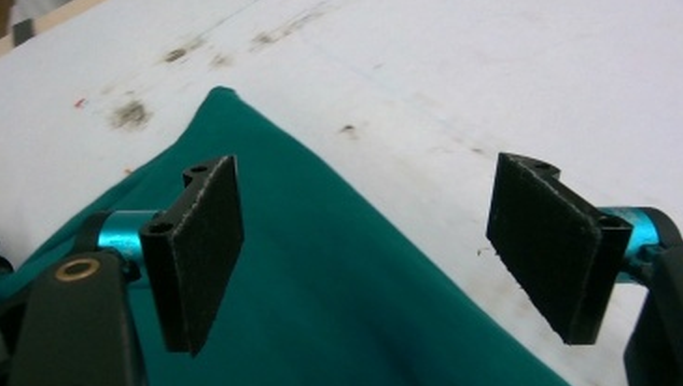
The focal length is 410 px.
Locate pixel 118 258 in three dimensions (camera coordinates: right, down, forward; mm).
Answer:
(-40, 12, 72)

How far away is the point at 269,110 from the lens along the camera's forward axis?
264 millimetres

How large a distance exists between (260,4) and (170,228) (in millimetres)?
311

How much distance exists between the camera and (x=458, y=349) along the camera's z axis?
0.487 ft

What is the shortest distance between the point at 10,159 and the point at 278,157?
0.681ft

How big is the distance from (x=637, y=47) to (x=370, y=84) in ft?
0.530

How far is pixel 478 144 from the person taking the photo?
22.5cm

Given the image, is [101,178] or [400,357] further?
[101,178]

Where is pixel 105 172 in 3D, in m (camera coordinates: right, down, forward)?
(-0.151, -0.013, 0.255)

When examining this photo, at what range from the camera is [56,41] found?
1.177ft

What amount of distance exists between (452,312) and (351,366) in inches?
1.74

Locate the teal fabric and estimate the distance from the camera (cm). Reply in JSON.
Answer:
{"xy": [340, 308], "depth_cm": 16.7}

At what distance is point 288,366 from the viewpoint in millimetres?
160

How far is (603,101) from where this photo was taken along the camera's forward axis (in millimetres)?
230

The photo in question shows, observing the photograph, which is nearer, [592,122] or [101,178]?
[592,122]

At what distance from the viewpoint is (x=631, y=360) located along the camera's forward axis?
7.3 cm

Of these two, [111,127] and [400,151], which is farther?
[111,127]

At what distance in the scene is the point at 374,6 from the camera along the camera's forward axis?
313 mm
